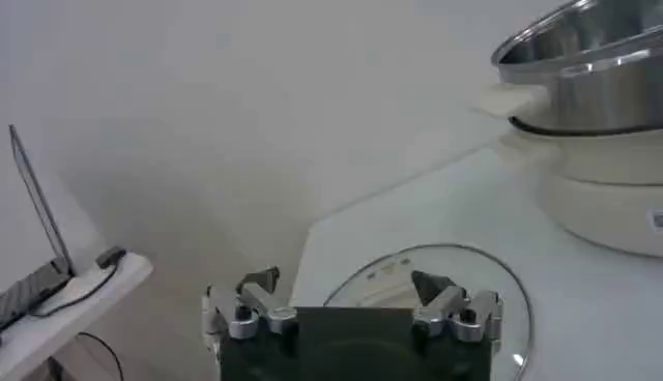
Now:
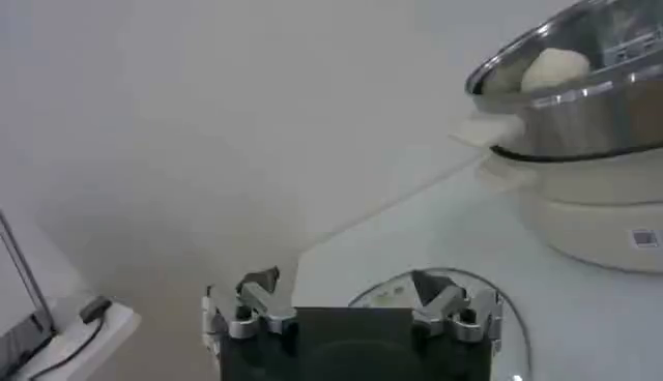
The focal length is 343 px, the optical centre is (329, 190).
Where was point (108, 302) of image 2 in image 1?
[123, 251]
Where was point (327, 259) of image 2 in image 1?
[336, 230]
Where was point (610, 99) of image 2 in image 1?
[645, 69]
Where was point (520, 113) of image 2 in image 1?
[547, 83]
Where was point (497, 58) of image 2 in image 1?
[529, 31]
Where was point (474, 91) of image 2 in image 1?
[501, 61]
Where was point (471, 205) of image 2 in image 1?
[486, 185]
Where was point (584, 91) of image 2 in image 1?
[618, 60]
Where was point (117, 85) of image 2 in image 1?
[140, 42]
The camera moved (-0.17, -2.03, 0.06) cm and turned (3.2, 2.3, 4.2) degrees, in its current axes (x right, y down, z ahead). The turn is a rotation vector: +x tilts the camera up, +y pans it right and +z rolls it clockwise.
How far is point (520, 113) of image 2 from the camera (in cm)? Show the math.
In image 1: (547, 83)
Lens distortion: small
With the camera's turn undone = (547, 83) rotated by (-3.2, -2.3, -4.2) degrees = (517, 91)
Disparity in y = 91 − 113 = -22 px
Pixels from centre = 91 − 190 = -99 px
Depth = (focal length × move down − pixels from centre × move ahead) ÷ disparity = (343 × (-2.03) − (-99) × 0.06) ÷ (-22) = (-696.29 − (-5.94)) ÷ (-22) = -690.35 ÷ (-22) = 31.4 cm
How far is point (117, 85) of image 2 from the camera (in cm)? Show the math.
In image 1: (140, 42)
Lens distortion: small
With the camera's turn undone = (140, 42) rotated by (-3.2, -2.3, -4.2) degrees = (116, 76)
Disparity in y = 76 − 85 = -9 px, too small to triangulate
Estimated depth ≈ 67.6 cm
